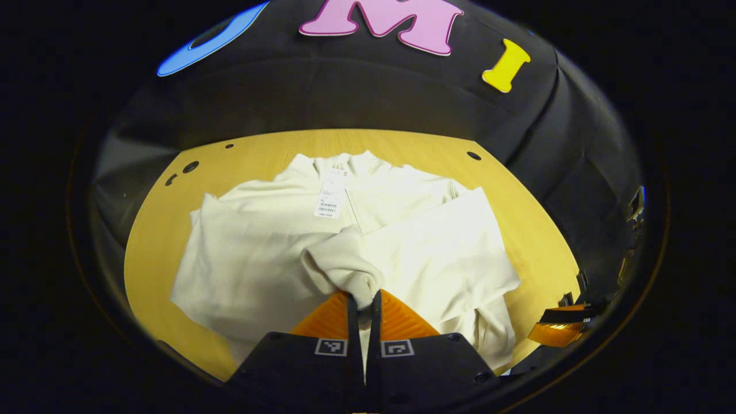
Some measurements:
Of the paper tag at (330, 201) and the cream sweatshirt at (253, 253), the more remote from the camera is the paper tag.
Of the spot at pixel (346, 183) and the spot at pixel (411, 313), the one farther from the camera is the spot at pixel (346, 183).
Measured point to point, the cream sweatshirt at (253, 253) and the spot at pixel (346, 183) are 19.5cm apart.
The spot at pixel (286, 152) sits 37.3cm from the camera.
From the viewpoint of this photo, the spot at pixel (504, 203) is 35.4cm away.
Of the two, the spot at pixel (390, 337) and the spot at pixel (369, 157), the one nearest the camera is the spot at pixel (390, 337).
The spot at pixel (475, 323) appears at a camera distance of 15.9cm.
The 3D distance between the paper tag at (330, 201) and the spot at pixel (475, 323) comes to 28.6cm.
